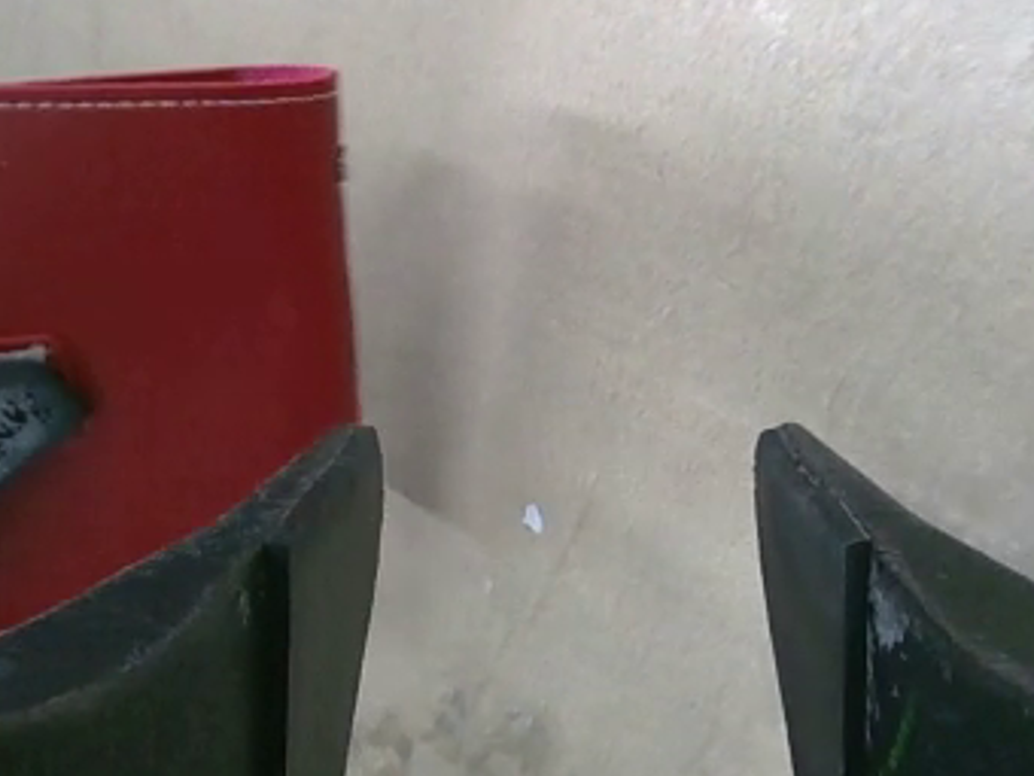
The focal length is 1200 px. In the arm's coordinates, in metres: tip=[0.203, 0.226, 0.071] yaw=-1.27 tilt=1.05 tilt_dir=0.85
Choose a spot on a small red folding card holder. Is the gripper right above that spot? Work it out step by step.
Small red folding card holder: pixel (141, 229)
Going straight down, the gripper lands at: (821, 402)
Offset right in the picture: about -0.084 m
Offset up in the picture: about 0.028 m
Picture right, in the arm's axes = (cos(yaw), sin(yaw)) = (cos(-1.27), sin(-1.27)) = (0.296, -0.955)
Picture up, in the arm's axes = (-sin(yaw), cos(yaw)) = (0.955, 0.296)
Move = offset right * picture right + offset up * picture up = -0.084 * (0.296, -0.955) + 0.028 * (0.955, 0.296) = (0.002, 0.089) m
Target = tip + move = (0.203, 0.226) + (0.002, 0.089) = (0.205, 0.315) m
Length of the move = sqrt(0.002^2 + 0.089^2) = 0.089 m
Lined up (within 0.02 m)? 0.089 >= 0.02, so no
